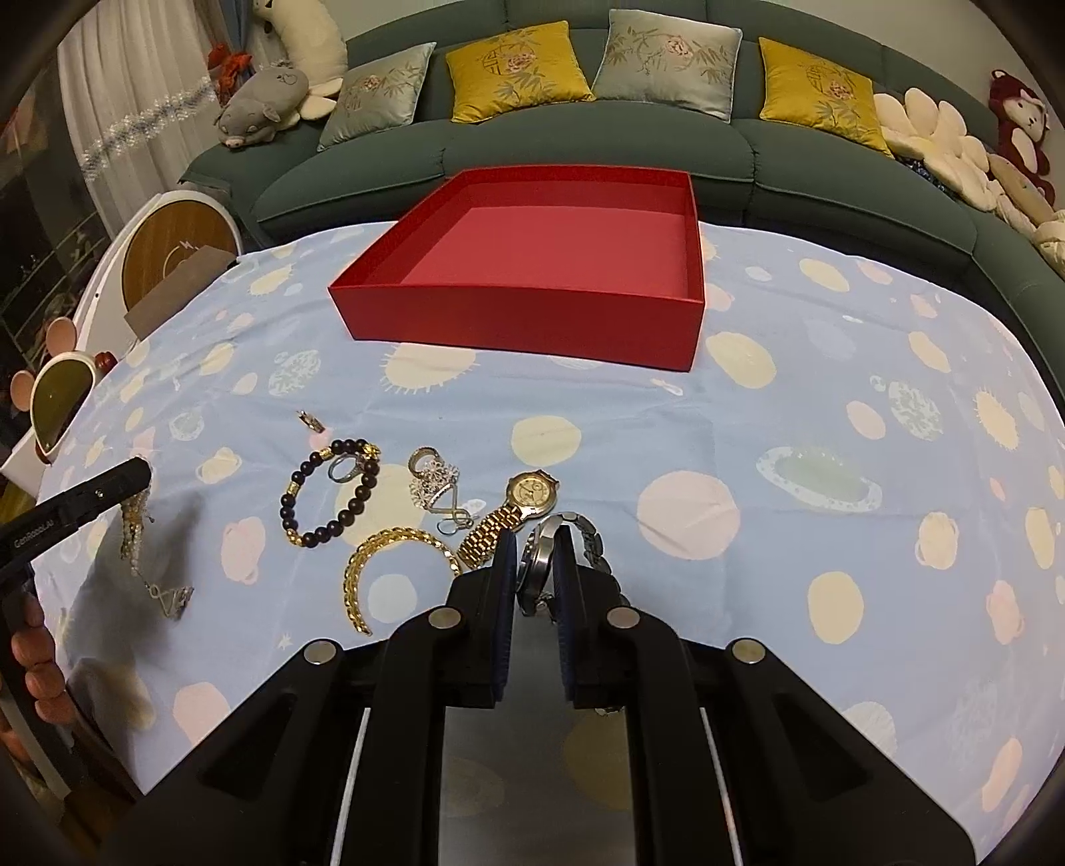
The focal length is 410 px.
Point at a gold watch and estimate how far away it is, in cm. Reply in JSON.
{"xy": [530, 491], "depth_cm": 18.7}
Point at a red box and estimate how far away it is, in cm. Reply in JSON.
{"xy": [552, 260], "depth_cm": 32.0}
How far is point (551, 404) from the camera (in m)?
0.222
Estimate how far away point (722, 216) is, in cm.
78.1
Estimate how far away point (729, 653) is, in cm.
6.6
